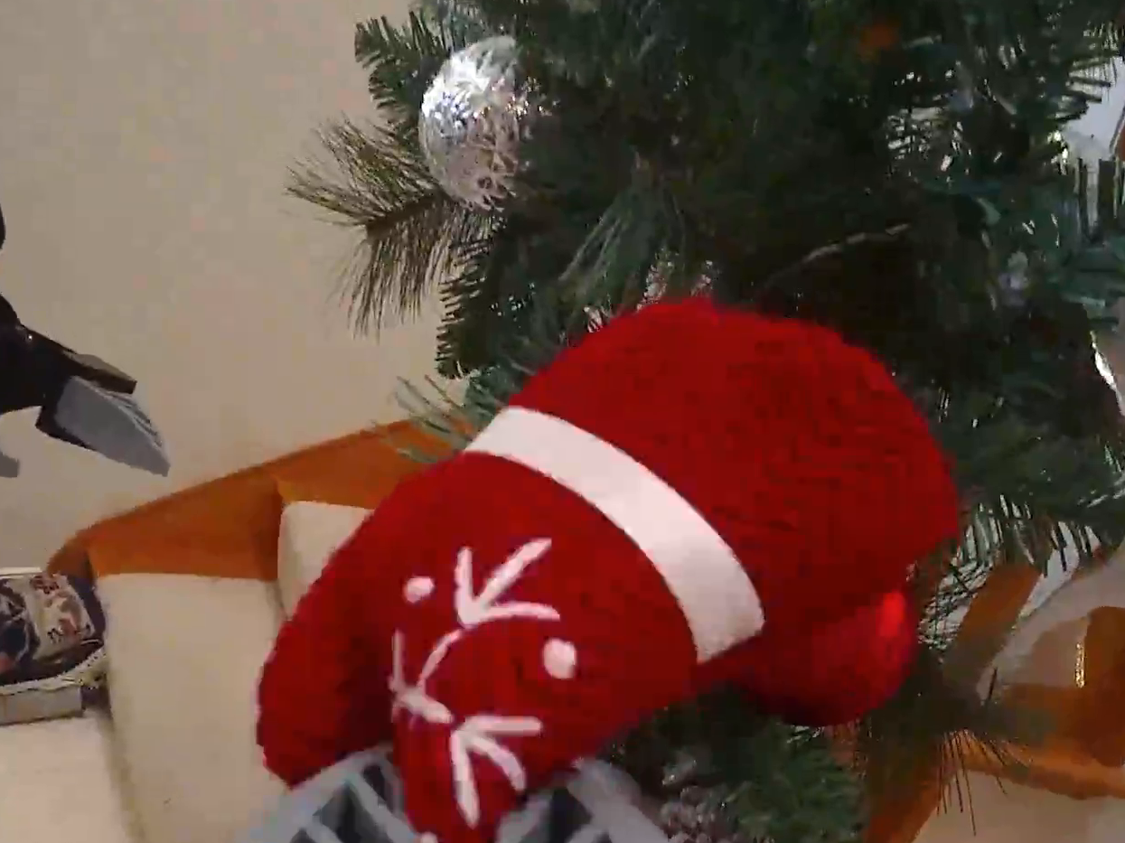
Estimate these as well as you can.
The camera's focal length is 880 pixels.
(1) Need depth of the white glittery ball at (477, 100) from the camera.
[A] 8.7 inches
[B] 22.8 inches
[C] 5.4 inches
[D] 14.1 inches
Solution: D
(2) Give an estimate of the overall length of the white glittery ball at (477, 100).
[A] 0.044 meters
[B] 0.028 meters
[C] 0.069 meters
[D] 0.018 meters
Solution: C
